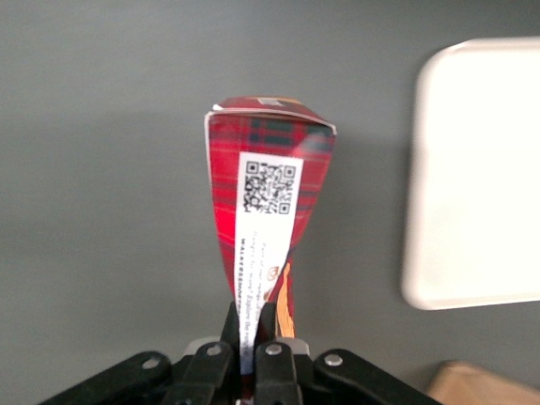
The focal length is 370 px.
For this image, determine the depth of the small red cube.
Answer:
Not in frame
Where in the image can you see the cream-white tray?
Answer:
(490, 171)
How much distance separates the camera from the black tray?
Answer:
Not in view
Do you have the box in sight? Return a boolean.
Answer:
True
